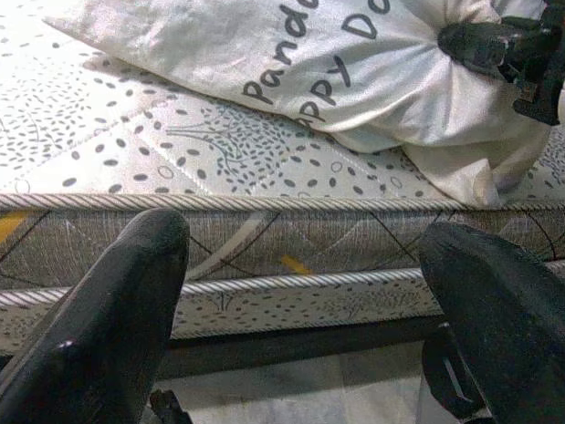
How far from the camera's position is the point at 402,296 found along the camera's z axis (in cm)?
37.8

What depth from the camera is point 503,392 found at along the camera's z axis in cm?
6.8

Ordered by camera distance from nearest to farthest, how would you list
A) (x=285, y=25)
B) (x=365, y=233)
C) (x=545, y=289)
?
(x=545, y=289) → (x=285, y=25) → (x=365, y=233)

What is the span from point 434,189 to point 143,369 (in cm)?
28.0

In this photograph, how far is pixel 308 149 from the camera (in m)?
0.295

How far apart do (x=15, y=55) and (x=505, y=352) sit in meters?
0.373

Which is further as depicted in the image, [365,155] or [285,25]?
[365,155]

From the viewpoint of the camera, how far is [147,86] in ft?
0.986

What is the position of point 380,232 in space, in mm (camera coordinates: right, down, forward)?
(76, 16, 286)

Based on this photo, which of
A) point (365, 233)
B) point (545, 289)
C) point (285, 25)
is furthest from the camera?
point (365, 233)

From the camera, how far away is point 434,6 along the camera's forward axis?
0.237m

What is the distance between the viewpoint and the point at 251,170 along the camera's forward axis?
27.1 cm

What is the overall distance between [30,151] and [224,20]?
0.158 meters

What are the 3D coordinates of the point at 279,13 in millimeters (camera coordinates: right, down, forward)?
(-1, -134, 249)

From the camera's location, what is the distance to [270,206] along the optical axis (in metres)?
0.255

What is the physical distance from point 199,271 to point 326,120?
0.149m

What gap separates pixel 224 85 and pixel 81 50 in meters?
0.137

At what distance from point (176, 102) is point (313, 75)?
11.1 cm

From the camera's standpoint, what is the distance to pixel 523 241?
1.063 feet

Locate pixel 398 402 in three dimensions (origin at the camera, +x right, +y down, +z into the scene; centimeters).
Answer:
(19.3, 31.7, 61.5)

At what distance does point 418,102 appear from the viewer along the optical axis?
258 millimetres

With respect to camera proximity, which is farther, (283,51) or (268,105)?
(268,105)

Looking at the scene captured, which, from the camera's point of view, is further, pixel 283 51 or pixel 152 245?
pixel 283 51
